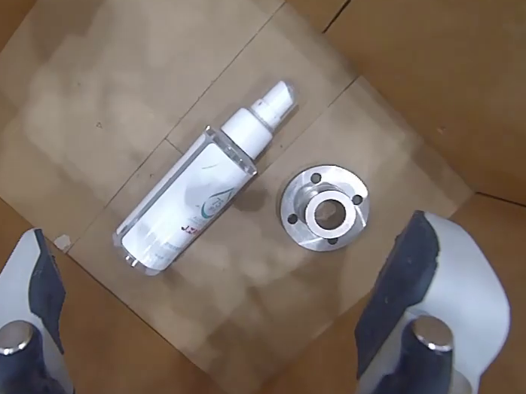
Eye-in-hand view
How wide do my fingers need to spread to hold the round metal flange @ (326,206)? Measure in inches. 2.3 inches
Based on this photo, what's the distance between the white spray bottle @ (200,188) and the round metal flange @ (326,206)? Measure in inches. 3.2 inches
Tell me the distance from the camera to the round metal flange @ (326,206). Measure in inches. 8.9 inches
